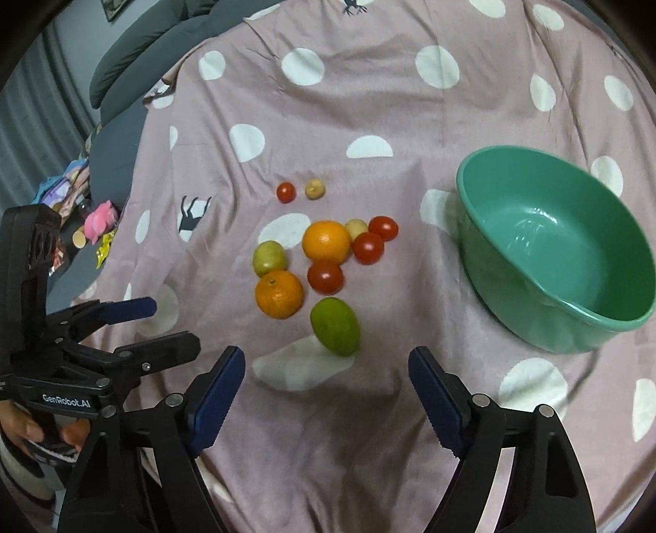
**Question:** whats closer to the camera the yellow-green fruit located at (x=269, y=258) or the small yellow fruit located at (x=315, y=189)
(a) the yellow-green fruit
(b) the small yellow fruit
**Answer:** a

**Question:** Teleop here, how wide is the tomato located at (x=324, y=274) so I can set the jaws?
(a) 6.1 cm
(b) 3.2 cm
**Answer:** b

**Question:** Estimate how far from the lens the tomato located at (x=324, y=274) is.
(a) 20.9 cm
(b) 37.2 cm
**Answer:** a

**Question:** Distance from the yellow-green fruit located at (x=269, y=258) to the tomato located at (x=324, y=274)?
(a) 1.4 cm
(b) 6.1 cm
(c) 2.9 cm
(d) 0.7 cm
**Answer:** b

